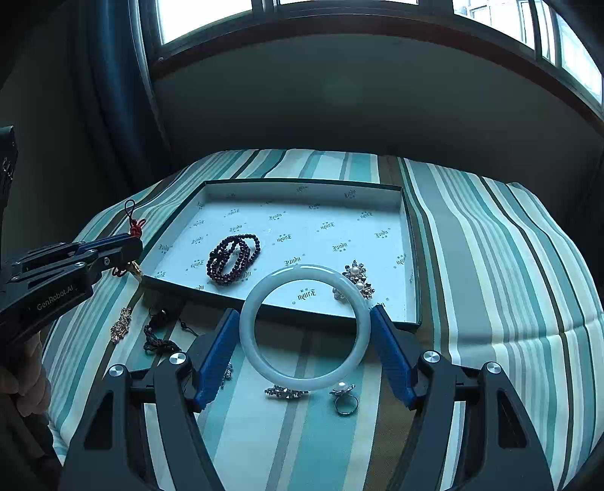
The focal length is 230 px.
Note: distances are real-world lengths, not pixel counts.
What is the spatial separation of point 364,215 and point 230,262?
19.1cm

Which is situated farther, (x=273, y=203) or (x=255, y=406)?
(x=273, y=203)

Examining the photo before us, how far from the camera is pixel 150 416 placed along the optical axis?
0.146 m

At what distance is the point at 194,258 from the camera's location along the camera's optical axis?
0.942 ft

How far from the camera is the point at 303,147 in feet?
2.446

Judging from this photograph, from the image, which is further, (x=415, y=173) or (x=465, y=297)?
(x=415, y=173)

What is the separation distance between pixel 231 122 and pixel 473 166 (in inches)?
34.77

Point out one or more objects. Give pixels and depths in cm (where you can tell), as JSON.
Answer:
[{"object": "rose-gold brooch", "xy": [121, 325], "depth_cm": 21.6}, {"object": "pearl brooch", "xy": [357, 281]}, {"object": "white bangle", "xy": [247, 325]}, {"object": "dark bead bracelet", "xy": [234, 259]}, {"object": "red ornament", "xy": [134, 227], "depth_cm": 15.2}, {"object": "pearl ring", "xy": [345, 399]}]

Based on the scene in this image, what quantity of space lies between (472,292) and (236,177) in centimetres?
47.9

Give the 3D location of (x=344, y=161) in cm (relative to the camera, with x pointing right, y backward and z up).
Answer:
(8.5, -45.4, 19.3)

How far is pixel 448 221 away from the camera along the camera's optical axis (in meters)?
0.298

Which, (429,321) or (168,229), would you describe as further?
(168,229)

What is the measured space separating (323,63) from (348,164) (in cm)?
39.1

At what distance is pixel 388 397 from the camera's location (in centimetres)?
15.7

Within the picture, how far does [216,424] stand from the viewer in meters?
0.149

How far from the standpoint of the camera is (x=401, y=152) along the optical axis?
2.193 feet

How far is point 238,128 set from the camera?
734mm

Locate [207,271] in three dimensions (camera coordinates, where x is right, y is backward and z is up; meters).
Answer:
(-0.114, -0.256, -0.022)
